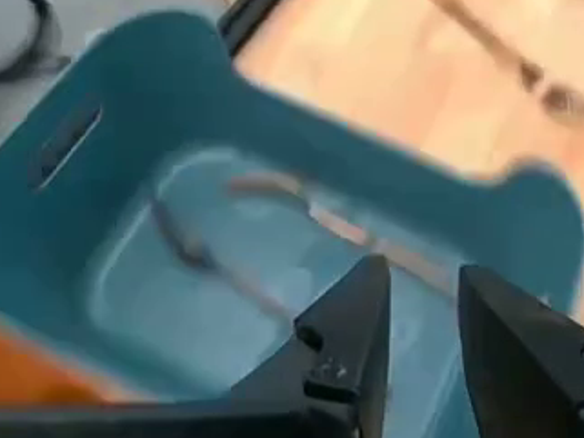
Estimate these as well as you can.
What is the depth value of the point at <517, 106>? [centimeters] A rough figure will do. 43
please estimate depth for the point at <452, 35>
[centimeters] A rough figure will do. 46
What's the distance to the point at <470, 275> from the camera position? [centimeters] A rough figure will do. 10
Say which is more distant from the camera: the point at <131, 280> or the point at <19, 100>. point at <19, 100>
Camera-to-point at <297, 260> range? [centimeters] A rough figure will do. 39
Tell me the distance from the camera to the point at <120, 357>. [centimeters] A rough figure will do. 35
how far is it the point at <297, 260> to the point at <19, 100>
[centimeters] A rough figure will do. 120
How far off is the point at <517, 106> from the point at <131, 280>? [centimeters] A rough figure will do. 30
